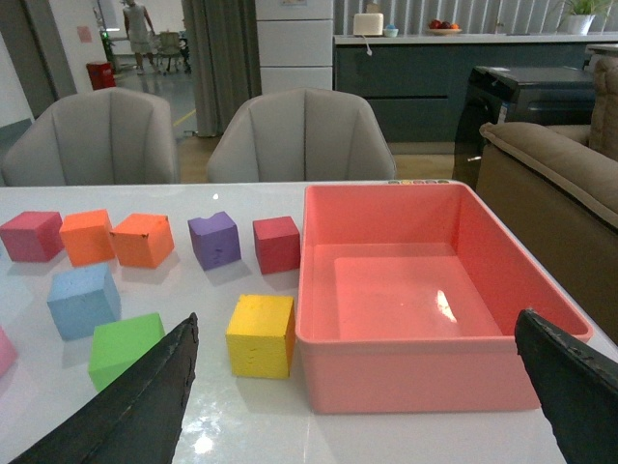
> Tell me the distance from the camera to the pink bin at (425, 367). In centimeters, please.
32.9 cm.
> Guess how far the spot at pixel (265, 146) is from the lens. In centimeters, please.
105.4 cm.
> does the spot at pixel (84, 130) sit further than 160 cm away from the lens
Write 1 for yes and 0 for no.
0
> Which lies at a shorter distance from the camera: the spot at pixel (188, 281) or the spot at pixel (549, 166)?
The spot at pixel (188, 281).
